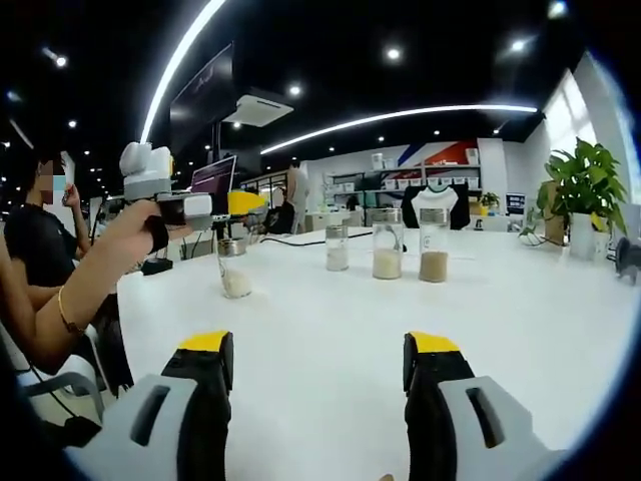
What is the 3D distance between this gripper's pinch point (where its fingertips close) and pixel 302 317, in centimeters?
12.8

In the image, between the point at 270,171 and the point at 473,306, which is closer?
the point at 473,306

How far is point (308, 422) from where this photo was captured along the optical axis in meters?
0.10

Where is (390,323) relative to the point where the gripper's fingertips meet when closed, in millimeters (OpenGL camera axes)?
(69, -37, -87)

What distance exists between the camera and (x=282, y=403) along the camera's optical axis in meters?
0.11

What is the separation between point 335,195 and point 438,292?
219.09 inches

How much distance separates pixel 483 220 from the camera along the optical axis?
2.10 m

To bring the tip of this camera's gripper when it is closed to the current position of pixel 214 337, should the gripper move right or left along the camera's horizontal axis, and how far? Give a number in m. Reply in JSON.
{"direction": "left", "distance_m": 0.066}

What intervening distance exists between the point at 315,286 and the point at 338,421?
0.26 metres

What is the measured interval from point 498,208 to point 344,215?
2715 millimetres

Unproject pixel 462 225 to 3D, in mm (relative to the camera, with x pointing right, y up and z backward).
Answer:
(751, 75, -919)

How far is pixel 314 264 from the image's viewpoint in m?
0.49

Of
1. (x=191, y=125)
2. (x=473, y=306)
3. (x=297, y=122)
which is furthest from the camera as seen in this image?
(x=297, y=122)

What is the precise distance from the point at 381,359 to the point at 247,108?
11.394 feet

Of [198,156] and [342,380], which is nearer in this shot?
[342,380]

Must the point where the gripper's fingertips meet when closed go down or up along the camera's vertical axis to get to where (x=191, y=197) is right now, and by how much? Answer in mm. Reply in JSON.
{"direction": "up", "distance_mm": 104}

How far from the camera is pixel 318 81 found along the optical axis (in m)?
2.61

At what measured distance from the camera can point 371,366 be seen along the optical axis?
0.15 metres

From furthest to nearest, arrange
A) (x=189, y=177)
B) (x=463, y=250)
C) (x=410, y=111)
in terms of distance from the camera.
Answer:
(x=189, y=177) > (x=410, y=111) > (x=463, y=250)

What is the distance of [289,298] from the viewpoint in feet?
1.00

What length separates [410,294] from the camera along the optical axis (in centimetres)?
28.4

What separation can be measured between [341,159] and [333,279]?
5694 mm

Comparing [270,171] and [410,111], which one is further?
[270,171]

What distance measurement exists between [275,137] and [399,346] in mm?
5399

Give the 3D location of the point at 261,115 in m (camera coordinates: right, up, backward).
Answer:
(-0.933, 2.069, -2.989)

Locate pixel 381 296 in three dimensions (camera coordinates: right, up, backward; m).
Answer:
(0.091, -0.081, -0.289)

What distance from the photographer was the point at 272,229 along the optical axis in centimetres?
252.2
